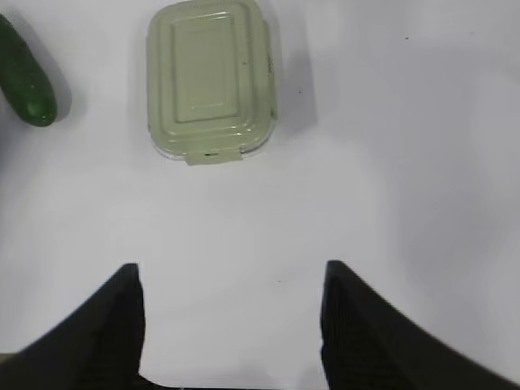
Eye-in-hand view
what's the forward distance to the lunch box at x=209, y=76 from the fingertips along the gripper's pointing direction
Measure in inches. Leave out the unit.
10.5
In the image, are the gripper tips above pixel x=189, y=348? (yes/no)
yes
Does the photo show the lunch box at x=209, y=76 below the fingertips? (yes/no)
no
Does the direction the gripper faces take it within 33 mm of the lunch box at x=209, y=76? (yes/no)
yes
